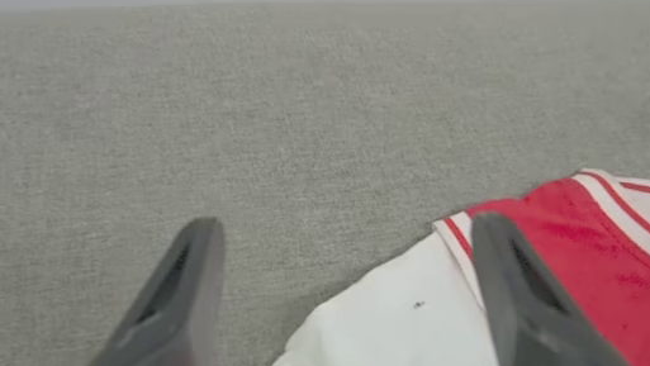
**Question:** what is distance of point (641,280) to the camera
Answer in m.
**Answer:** 0.282

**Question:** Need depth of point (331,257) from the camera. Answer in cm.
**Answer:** 27.6

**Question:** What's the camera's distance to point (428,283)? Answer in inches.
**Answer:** 10.6

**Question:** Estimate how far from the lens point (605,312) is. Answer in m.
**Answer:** 0.270

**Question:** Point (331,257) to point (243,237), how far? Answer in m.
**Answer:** 0.039

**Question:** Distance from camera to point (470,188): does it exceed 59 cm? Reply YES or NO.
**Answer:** NO

